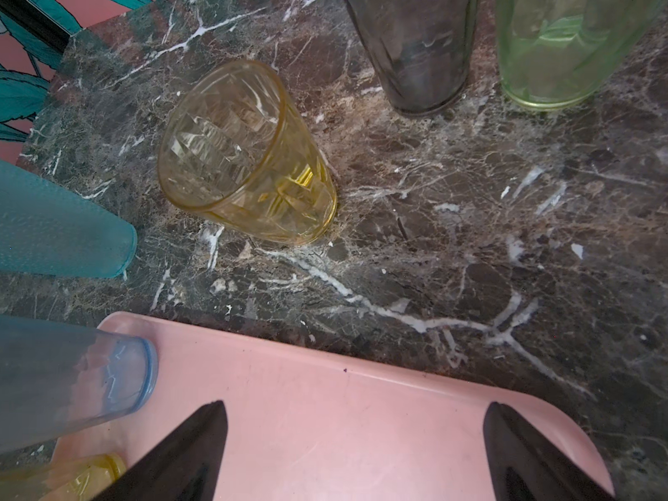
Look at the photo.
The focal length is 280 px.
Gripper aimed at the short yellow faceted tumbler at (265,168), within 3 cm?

No.

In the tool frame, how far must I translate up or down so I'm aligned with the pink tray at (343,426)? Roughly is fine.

Down 8 cm.

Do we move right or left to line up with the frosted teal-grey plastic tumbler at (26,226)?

Left.

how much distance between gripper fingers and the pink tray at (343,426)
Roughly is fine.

9 cm.

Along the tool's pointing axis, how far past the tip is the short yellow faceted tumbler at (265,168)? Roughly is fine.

7 cm.

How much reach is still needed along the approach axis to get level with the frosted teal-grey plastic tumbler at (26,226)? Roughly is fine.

14 cm.

